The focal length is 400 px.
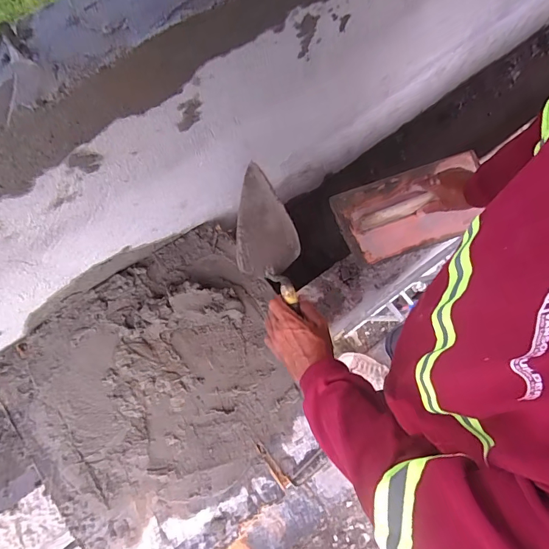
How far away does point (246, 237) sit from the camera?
61.7 centimetres

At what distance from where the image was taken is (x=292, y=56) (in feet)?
1.895

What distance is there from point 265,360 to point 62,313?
37.7 cm

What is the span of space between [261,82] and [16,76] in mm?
309

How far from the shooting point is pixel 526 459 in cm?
22.2

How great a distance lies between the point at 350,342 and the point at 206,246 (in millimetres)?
814

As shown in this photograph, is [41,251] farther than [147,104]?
Yes

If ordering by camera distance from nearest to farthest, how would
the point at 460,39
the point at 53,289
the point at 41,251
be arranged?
1. the point at 41,251
2. the point at 53,289
3. the point at 460,39

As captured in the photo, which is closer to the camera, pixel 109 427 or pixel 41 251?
pixel 41 251

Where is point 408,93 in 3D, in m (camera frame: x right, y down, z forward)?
(0.327, -0.443, 0.969)

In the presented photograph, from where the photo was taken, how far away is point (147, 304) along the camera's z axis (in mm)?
716

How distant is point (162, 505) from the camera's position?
640 mm

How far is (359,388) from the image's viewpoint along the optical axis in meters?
0.495

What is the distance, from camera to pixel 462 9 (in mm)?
797

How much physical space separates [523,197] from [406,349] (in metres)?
0.242

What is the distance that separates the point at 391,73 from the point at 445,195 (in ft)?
0.966

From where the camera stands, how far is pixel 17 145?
1.342 feet

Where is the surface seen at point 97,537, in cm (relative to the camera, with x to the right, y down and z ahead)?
(-28.0, 41.6, 62.6)

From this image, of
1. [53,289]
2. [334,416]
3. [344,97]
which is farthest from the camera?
[344,97]

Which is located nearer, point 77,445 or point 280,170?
point 77,445

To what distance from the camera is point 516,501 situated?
0.749ft

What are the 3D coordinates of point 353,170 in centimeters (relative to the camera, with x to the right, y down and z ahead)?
(22.7, -29.9, 113.3)

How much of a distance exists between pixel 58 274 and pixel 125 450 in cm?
31.0
